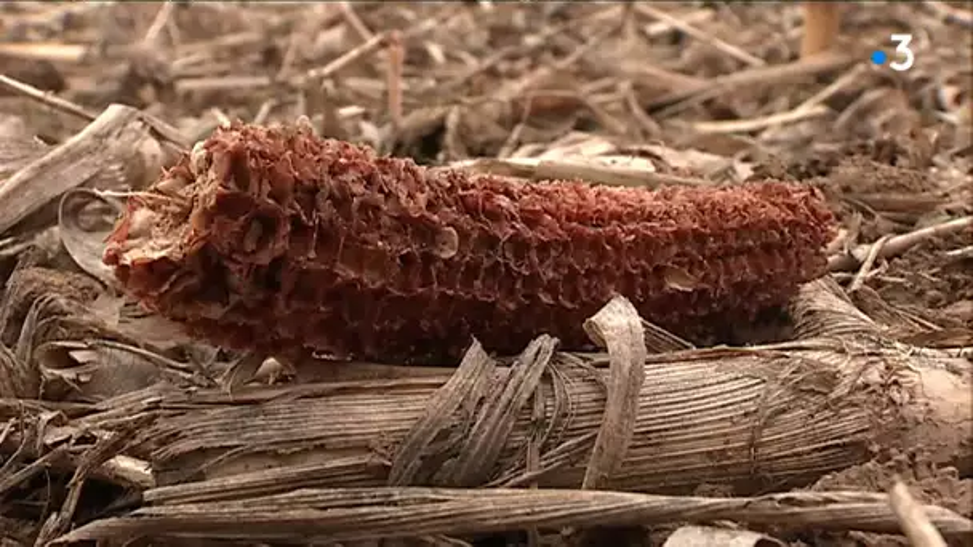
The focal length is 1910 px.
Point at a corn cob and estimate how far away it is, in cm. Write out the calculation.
Location: (444, 251)
Opposite edges: (111, 245), (821, 258)
Span in the image = √((821 − 111)² + (258 − 245)²) = 710 px
Physical span ≈ 15.0 cm
Distance = focal length × physical span ÷ span in the image = 1910 × 15.0 ÷ 710 = 40.4 cm
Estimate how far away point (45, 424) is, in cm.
41.5
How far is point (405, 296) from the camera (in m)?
0.400
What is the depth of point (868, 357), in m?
0.406
